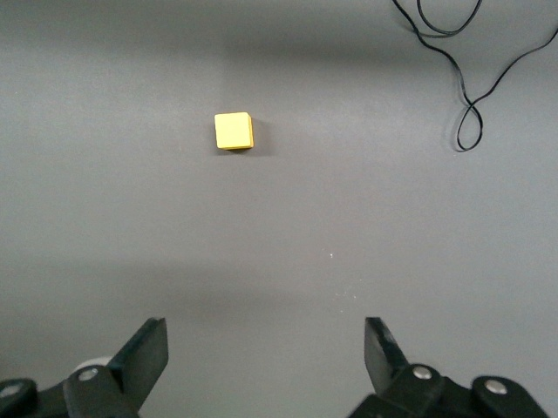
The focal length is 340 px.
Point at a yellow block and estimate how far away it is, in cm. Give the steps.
Position in the image: (233, 126)
Edge pixels: (232, 113), (235, 148)
Size in pixels = √((235 − 232)² + (148 − 113)²) = 35 px
True size ≈ 5.1 cm
Distance from the camera = focal length × true size ÷ size in pixels = 340 × 5.1 ÷ 35 = 49.5 cm
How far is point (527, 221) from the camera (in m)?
0.559
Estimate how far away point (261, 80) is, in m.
0.543
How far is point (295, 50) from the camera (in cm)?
53.7
